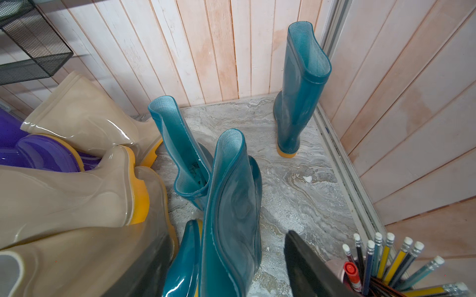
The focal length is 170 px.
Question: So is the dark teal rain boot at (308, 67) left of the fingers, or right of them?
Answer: Right.

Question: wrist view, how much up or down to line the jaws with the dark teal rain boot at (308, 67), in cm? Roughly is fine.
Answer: Up 7 cm.

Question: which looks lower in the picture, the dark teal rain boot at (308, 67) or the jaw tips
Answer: The jaw tips.

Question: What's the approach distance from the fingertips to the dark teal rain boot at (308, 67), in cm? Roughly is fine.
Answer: Around 24 cm.

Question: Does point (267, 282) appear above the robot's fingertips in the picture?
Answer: No.

